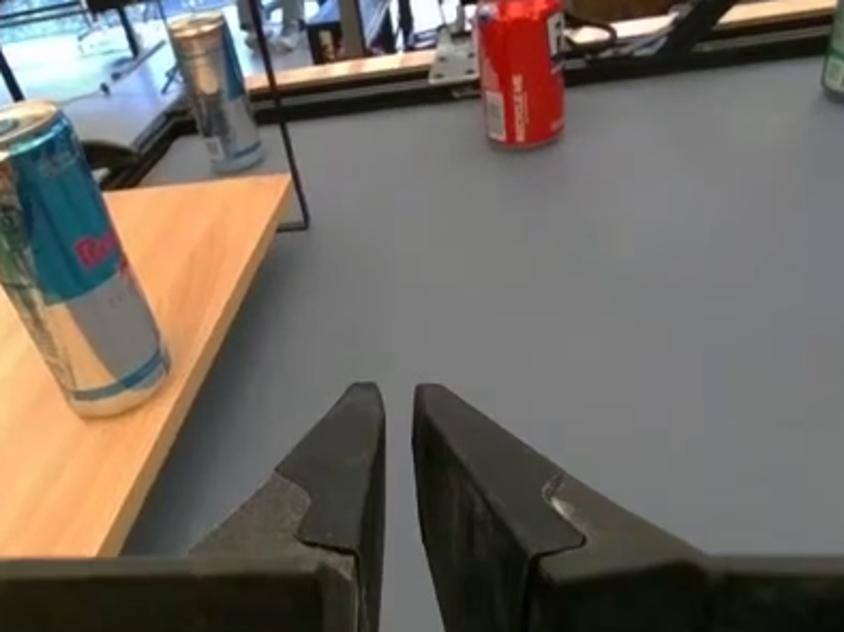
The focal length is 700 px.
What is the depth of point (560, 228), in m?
0.465
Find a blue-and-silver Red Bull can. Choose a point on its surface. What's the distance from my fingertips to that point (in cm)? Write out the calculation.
Where the fingertips would meet: at (395, 418), depth ≈ 11.0 cm
Blue-and-silver Red Bull can: at (9, 159), depth ≈ 25.7 cm
Forward = object depth - fingertip depth = 25.7 - 11.0 = 14.7 cm
Right of the fingertips ≈ -13.0 cm
Down from the fingertips ≈ -7.0 cm
Straight-line distance = √(forward² + right² + down²) = √(14.7² + (-13.0)² + (-7.0)²) = 20.8 cm
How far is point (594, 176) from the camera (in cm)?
51.4
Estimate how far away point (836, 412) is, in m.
0.298
